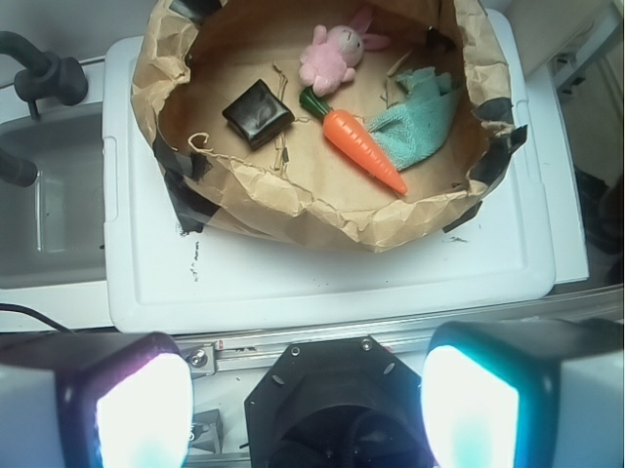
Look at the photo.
The distance from the camera to the black box at x=258, y=113 is 10.9in.
The photo places the white board at x=322, y=278 at a depth of 11.4in.
In this photo, of the spot at pixel x=298, y=360 and the spot at pixel x=178, y=50, the more distant one is the spot at pixel x=298, y=360.
A string stretched from the spot at pixel x=168, y=89 to the white board at x=322, y=278 would measure 7.5in.
The real-world distance between the spot at pixel x=502, y=146 and the black box at x=258, y=113 is approximately 7.4in.
